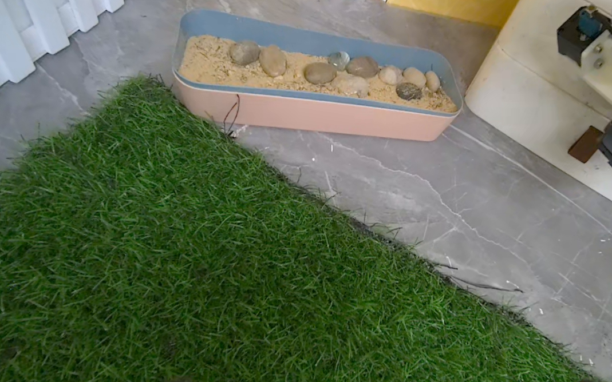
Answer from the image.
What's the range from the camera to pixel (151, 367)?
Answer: 23.8 centimeters
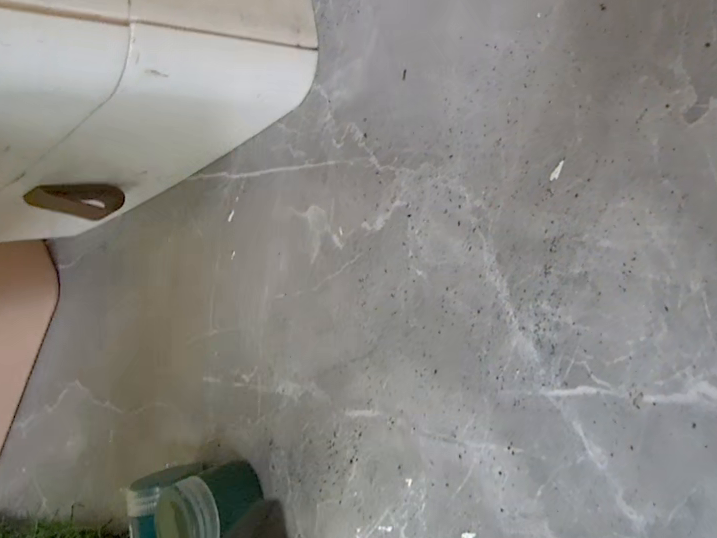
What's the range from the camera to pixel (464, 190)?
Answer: 23.6 centimeters
